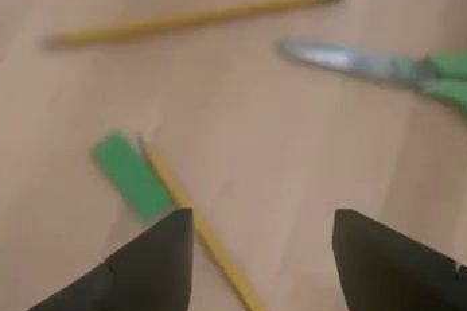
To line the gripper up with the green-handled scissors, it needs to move 132 mm right.
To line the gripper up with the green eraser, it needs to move 61 mm left.
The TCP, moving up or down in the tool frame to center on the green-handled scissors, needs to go 9 mm up.
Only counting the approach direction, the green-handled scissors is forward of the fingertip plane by 179 mm.
